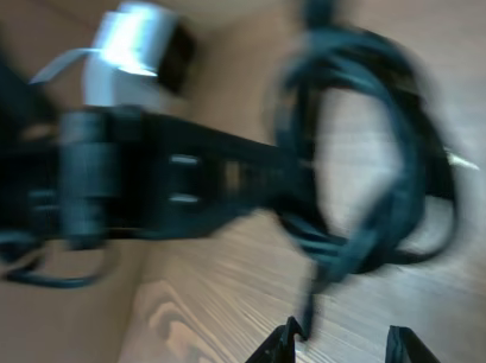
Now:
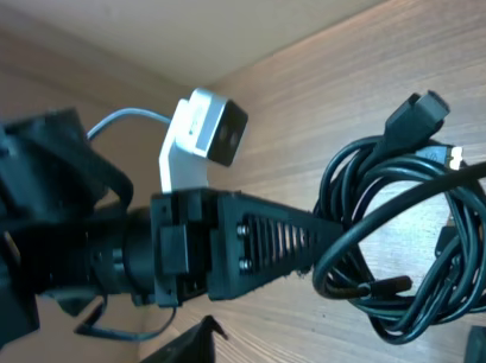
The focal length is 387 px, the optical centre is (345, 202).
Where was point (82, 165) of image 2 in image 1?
moved
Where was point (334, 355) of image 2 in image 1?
[340, 345]
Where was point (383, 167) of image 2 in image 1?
moved
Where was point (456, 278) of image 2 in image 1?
moved
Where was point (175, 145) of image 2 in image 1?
moved
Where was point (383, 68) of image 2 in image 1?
[430, 20]
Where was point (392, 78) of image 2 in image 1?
[441, 34]
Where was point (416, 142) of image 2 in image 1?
moved
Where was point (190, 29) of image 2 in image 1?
out of view
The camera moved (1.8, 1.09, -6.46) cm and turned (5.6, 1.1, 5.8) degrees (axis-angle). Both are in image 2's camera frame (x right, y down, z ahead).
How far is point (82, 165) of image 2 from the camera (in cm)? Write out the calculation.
Same point in image 1: it moved, so can't triangulate
Estimated depth ≈ 22.4 cm
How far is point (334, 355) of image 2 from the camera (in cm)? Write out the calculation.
Same point in image 1: (340, 345)
Lens distortion: small
Without the rotation = (340, 345) rotated by (-5.6, -1.1, -5.8) degrees = (349, 390)
Parallax in y = 390 - 355 = 35 px
Pixels from centre = 390 - 202 = 188 px
Depth = (focal length · move down - pixels from centre · move ahead) / parallax = (387 · 1.09 - 188 · (-6.46)) / 35 = (421.83 - (-1214.48)) / 35 = 1636.31 / 35 = 46.8 cm
